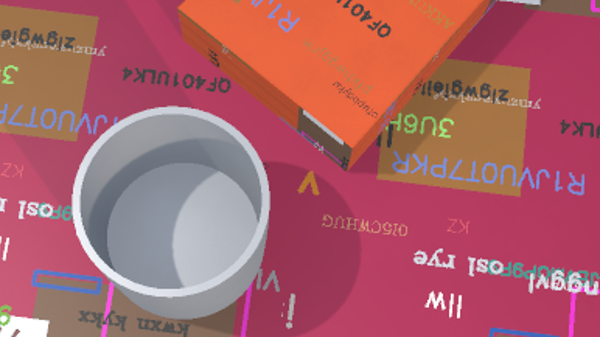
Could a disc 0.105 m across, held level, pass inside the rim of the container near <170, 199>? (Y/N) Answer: N.
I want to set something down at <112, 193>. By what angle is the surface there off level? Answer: 87 deg.
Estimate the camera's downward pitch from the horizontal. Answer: 72 deg.
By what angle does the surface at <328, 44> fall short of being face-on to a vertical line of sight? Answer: 0 deg.
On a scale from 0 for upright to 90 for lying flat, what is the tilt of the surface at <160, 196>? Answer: 90 deg.
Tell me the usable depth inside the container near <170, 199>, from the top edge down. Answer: 0.057 m.
